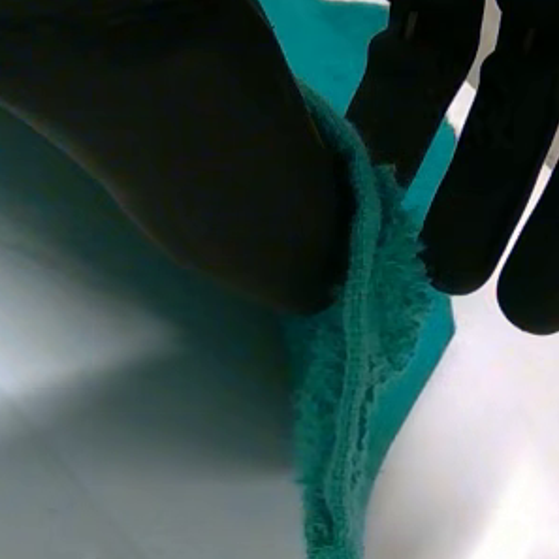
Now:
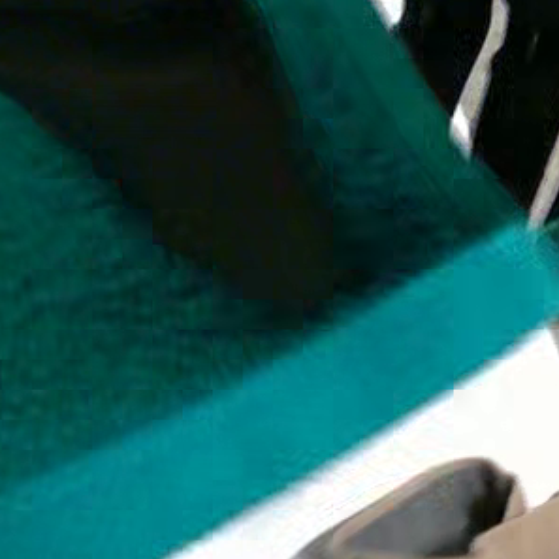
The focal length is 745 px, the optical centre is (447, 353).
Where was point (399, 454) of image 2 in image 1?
out of view
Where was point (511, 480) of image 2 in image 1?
out of view
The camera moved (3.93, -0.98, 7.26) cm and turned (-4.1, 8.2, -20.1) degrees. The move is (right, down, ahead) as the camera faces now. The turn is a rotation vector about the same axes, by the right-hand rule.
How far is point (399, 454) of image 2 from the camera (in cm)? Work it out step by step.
Same point in image 1: out of view, so can't triangulate
Depth by eye ≈ 29.8 cm
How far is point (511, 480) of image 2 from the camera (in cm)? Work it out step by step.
Same point in image 1: out of view, so can't triangulate
Depth by eye ≈ 29.4 cm
